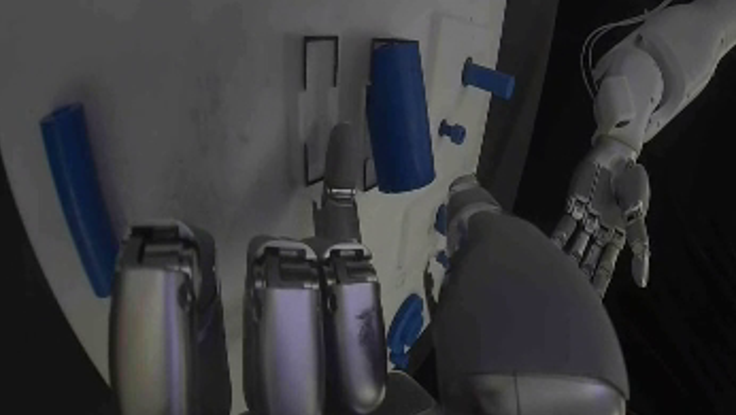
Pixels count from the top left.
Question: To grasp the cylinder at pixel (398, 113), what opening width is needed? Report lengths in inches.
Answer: 1.2 inches

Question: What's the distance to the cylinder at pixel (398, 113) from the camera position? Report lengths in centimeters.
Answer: 13.9 centimeters

